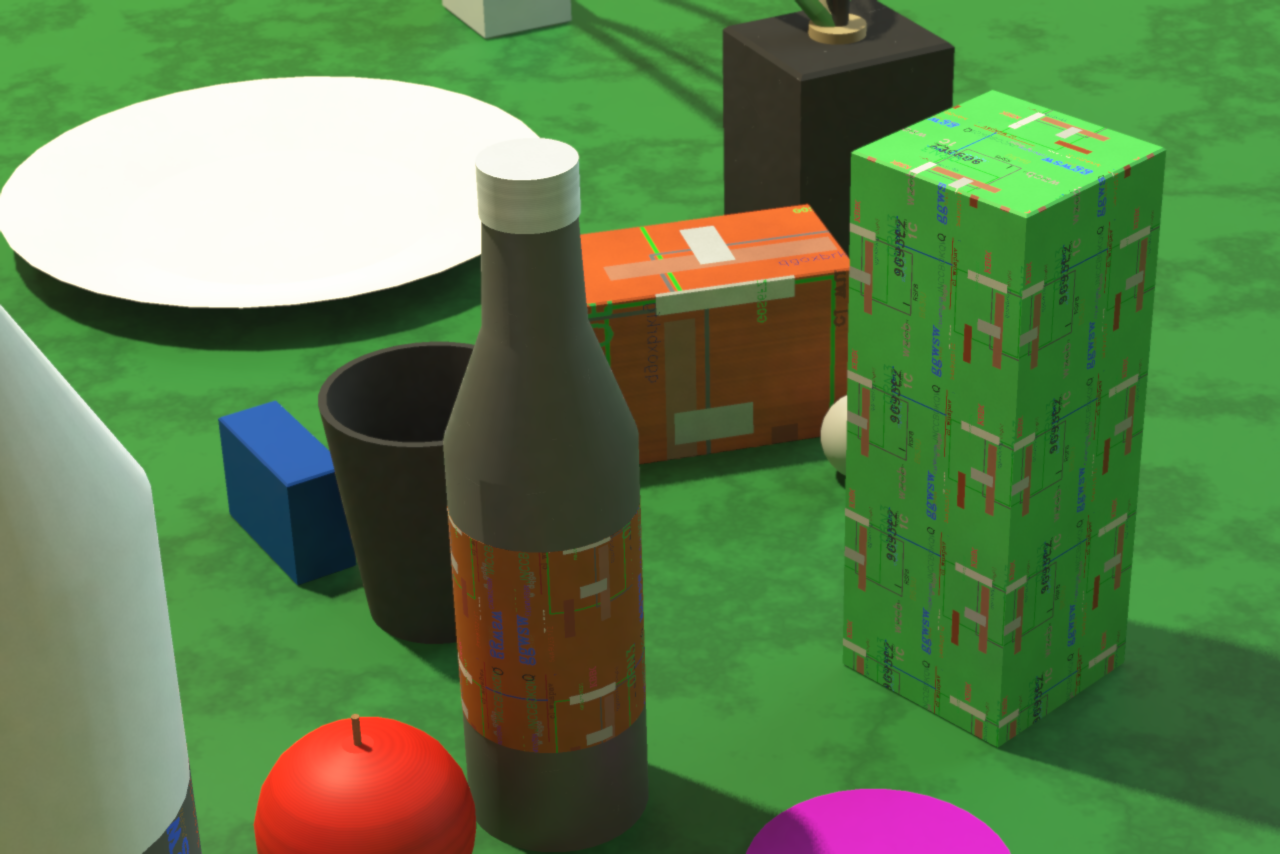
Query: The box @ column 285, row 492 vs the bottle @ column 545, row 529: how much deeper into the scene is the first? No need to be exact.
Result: 182 millimetres
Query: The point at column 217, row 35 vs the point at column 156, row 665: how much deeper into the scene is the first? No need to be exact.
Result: 890 millimetres
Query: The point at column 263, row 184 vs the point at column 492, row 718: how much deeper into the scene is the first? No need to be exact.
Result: 470 millimetres
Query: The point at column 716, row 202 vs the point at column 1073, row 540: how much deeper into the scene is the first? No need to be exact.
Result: 401 millimetres
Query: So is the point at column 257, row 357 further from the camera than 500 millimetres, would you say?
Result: yep
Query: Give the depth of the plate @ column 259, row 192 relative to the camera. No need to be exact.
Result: 1283 millimetres
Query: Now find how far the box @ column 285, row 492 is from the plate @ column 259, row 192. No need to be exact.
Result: 356 millimetres
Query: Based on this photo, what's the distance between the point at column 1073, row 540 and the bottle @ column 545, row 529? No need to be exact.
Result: 195 millimetres
